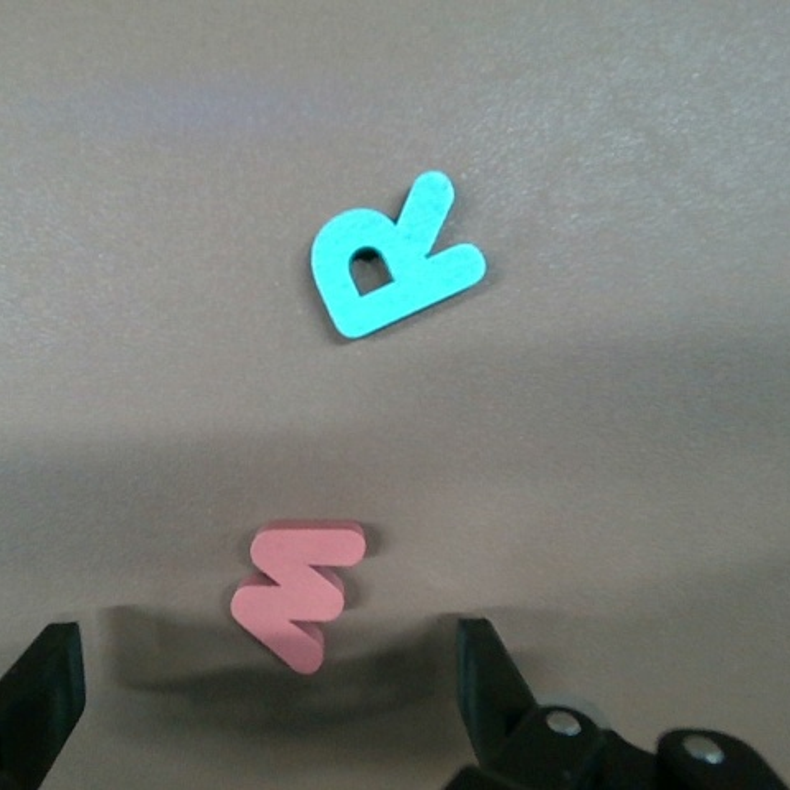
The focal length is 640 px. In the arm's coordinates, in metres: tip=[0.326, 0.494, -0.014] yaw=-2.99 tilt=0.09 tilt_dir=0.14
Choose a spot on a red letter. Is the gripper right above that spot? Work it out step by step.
Red letter: pixel (300, 591)
Where the gripper would land: (270, 629)
Offset right in the picture ≈ 0.010 m
Offset up in the picture ≈ 0.017 m
Picture right, in the arm's axes = (cos(yaw), sin(yaw)) = (cos(-2.99), sin(-2.99)) = (-0.989, -0.151)
Picture up, in the arm's axes = (-sin(yaw), cos(yaw)) = (0.151, -0.989)
Move = offset right × picture right + offset up × picture up = 0.010 × (-0.989, -0.151) + 0.017 × (0.151, -0.989) = (-0.007, -0.018) m
Target = tip + move = (0.326, 0.494) + (-0.007, -0.018) = (0.319, 0.476) m
Length of the move = √((-0.007)² + (-0.018)²) = 0.019 m
Lined up (within 0.02 m)? 0.019 < 0.02, so yes
